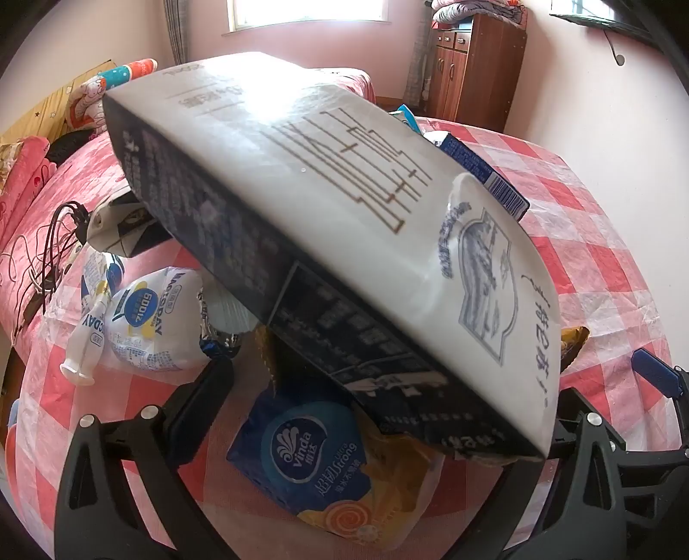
1. The blue Vinda tissue pack at x=301, y=457 and the point at x=146, y=319: distance in centimeters? No need to be exact. Spell it out.
Ten centimetres.
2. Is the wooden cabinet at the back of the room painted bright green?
No, the cabinet at the back of the room is reddish-brown.
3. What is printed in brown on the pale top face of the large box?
A brown line design of linked, mostly parallel strokes is printed on it.
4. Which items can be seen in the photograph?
A large box, packets, a tablecloth, cables, a bed, a cabinet and black gripper jaws
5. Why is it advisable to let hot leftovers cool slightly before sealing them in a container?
Letting them cool slightly allows steam to escape, which reduces condensation inside the container.
6. Which sits further from the lens, point x=165, y=371 or the point at x=387, y=487?
Point x=165, y=371.
